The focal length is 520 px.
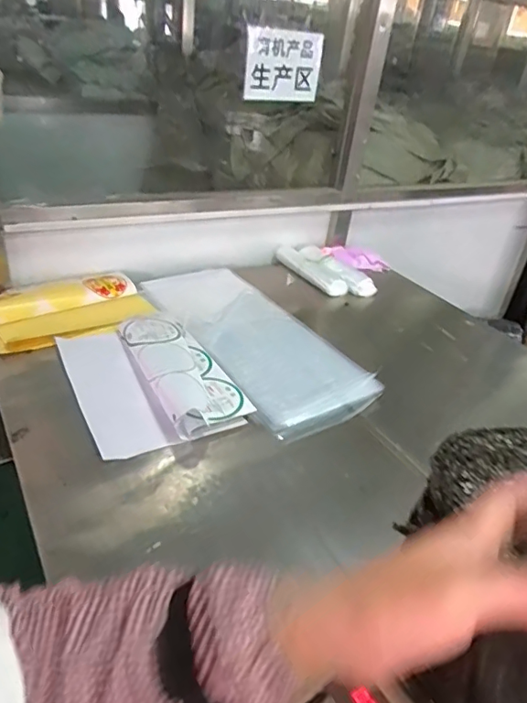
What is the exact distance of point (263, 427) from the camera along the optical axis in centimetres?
123.2

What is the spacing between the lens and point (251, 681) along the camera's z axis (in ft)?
0.835

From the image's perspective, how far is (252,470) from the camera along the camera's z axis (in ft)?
3.813

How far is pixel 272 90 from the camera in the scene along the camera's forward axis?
1889 millimetres

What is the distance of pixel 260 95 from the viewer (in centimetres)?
187.5

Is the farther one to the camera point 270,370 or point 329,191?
point 329,191

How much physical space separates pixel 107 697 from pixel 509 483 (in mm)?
253

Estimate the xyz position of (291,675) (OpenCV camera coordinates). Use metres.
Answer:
(0.014, 0.164, 0.265)

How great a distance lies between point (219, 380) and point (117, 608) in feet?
3.354

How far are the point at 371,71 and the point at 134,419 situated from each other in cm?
158.0

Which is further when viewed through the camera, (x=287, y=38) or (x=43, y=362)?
(x=287, y=38)

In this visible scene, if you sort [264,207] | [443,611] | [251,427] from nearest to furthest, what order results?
[443,611] < [251,427] < [264,207]

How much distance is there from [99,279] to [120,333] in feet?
0.961

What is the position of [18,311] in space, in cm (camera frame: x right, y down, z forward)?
(-71.1, -11.6, 151.4)

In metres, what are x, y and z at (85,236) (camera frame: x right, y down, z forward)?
(-0.581, -0.375, 1.703)

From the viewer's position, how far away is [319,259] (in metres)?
2.064

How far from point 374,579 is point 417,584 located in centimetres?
2.2

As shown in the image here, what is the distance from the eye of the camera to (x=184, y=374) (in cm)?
125.3

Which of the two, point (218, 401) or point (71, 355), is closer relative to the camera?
point (218, 401)

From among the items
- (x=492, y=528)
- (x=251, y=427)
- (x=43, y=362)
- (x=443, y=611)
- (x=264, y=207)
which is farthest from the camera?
(x=264, y=207)

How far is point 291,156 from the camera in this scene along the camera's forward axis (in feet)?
7.648

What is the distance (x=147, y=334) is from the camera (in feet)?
4.819

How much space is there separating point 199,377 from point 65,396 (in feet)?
1.492
